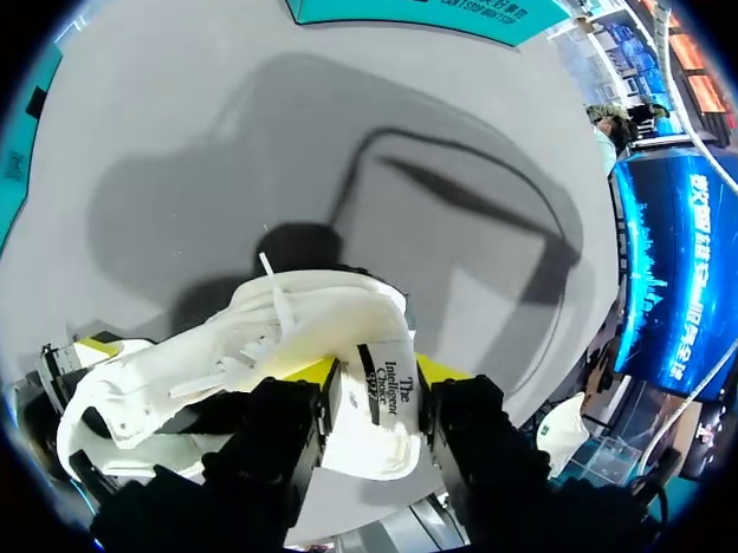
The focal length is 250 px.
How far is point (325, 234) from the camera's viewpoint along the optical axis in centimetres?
18.3

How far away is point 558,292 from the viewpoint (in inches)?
11.65

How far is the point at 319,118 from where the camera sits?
0.17 metres

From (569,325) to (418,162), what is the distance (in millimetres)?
374

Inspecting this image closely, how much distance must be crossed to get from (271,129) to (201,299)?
0.14 meters

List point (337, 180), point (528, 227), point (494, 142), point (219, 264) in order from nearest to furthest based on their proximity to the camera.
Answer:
point (219, 264) → point (337, 180) → point (494, 142) → point (528, 227)

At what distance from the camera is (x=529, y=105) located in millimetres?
246

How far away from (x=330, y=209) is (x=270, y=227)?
1.84 inches

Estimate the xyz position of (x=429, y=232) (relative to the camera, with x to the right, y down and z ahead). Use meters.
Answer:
(0.053, -0.038, 0.211)

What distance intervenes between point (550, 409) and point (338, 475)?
180.0 centimetres

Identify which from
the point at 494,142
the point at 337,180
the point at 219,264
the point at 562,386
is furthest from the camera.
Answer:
the point at 562,386

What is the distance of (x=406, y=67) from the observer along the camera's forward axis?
0.605 ft

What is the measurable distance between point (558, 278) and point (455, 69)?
315 millimetres

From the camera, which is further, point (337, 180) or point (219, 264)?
point (337, 180)

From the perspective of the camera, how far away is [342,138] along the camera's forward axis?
17.7cm

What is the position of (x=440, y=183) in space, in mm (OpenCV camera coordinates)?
(65, -84, 209)

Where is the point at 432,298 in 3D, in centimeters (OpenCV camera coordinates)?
(5.6, 2.0, 21.9)

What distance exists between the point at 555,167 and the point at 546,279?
17.1cm

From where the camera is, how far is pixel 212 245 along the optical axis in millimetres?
156

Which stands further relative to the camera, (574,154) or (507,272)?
(574,154)

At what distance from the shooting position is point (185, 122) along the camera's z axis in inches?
5.21

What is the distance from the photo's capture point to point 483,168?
0.22 m

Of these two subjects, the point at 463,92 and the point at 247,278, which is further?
the point at 463,92
